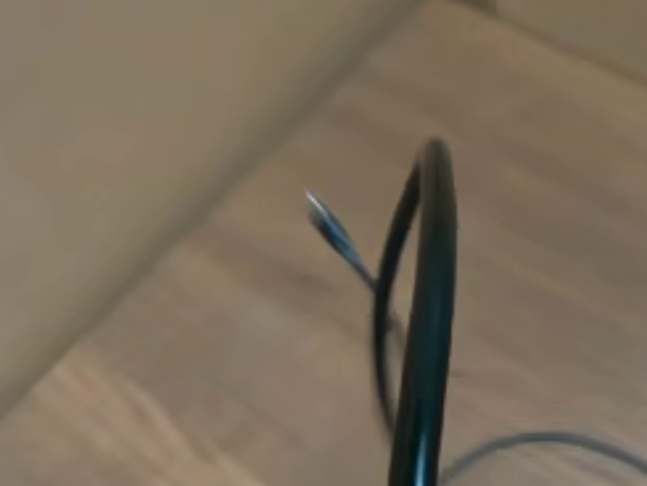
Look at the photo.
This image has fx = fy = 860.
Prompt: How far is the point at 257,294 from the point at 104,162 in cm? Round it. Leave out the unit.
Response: 12

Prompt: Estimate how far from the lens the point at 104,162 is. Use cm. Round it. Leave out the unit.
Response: 52

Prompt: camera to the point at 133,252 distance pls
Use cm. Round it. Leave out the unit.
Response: 58

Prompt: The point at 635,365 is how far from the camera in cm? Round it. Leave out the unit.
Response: 49

